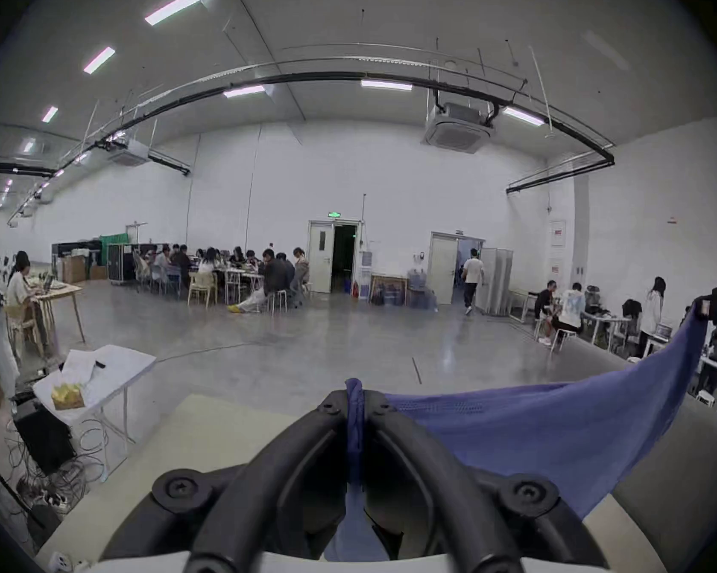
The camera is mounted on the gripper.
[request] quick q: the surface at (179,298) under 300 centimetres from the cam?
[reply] no
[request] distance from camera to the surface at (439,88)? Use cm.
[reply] 244
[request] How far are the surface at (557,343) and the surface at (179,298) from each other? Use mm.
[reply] 8212
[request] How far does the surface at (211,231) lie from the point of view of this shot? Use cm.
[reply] 674
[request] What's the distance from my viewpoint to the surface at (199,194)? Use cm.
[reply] 655
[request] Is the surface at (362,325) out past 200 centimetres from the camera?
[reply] yes
